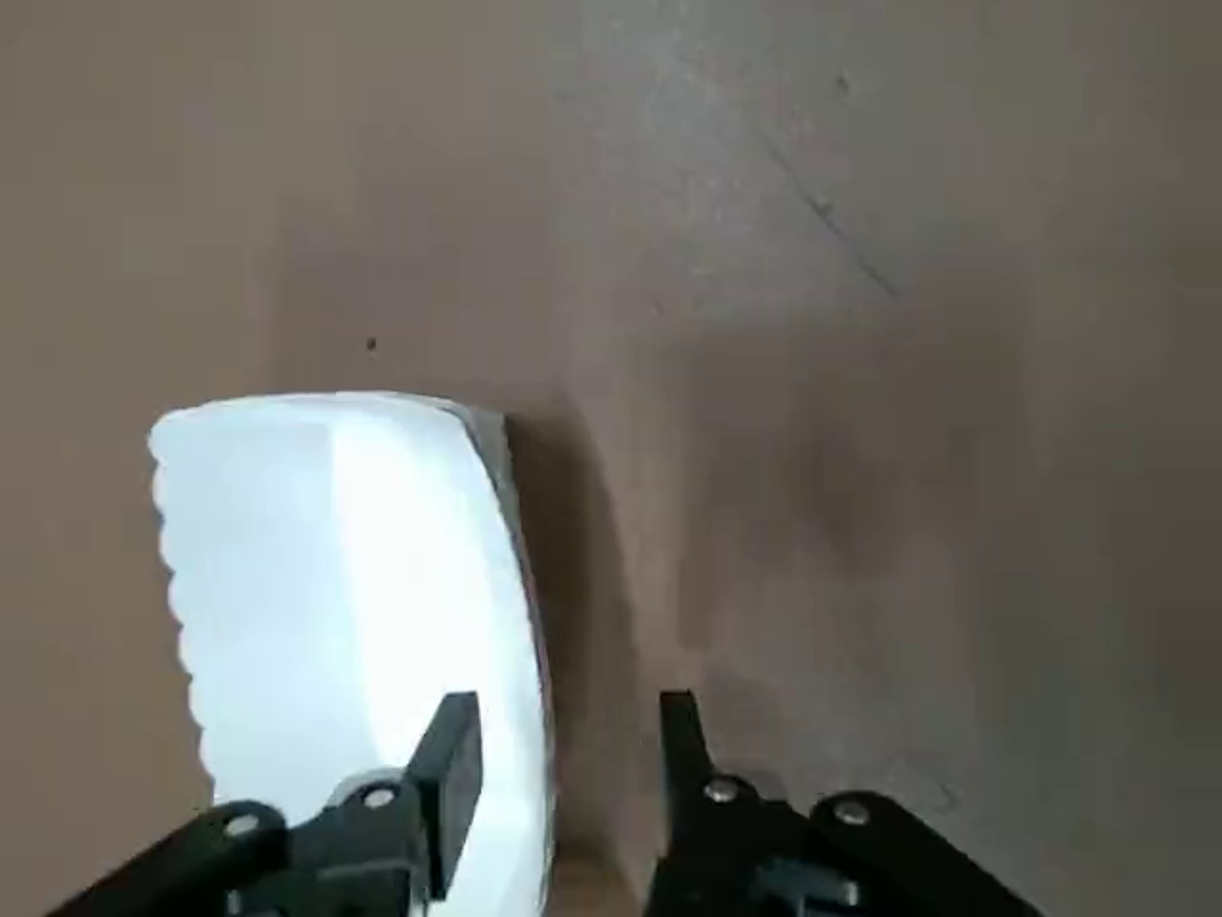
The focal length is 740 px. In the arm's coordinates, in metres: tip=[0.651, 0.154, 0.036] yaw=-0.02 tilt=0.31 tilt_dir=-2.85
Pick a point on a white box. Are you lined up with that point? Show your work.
White box: pixel (344, 593)
Where the gripper would land: (573, 720)
Offset right in the image: about -0.047 m
Offset up in the image: about 0.027 m
Image right, in the arm's axes = (cos(yaw), sin(yaw)) = (cos(-0.02), sin(-0.02)) = (1.000, -0.020)
Image up, in the arm's axes = (-sin(yaw), cos(yaw)) = (0.020, 1.000)
Move = offset right * image right + offset up * image up = -0.047 * (1.000, -0.020) + 0.027 * (0.020, 1.000) = (-0.046, 0.028) m
Goal = tip + move = (0.651, 0.154) + (-0.046, 0.028) = (0.605, 0.182) m
Length of the move = sqrt((-0.046)^2 + 0.028^2) = 0.054 m
Lined up (within 0.02 m)? 0.054 >= 0.02, so no
